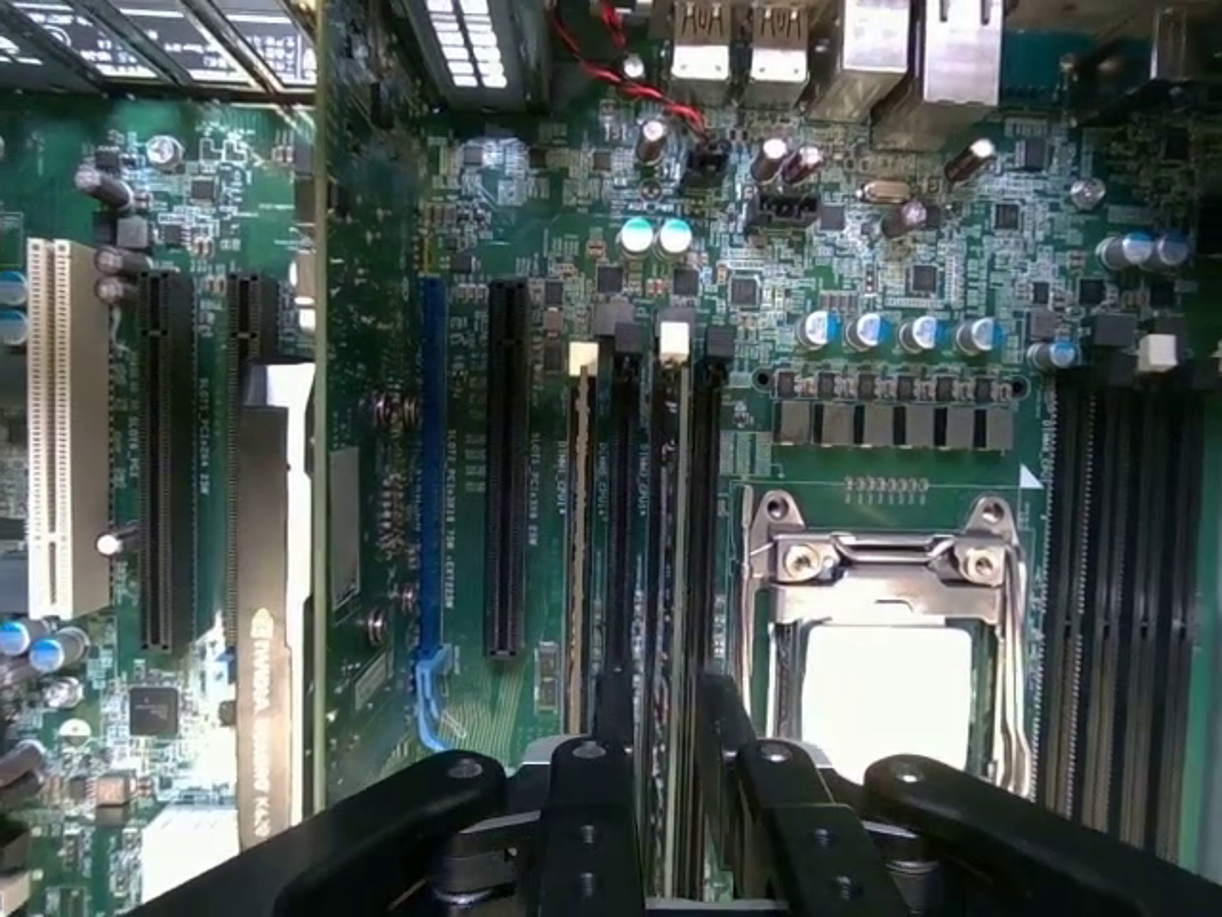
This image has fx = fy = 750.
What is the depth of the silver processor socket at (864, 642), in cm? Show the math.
Physical size ~ 6.6 cm
Edge pixels: (769, 641), (1021, 645)
Size in pixels = sqrt((1021 - 769)**2 + (645 - 641)**2) = 252 px
Depth = focal length * physical size / size in pixels = 750 * 6.6 / 252 = 19.6 cm
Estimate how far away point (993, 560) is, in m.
0.188
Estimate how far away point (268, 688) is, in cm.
11.7
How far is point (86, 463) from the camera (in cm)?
17.2
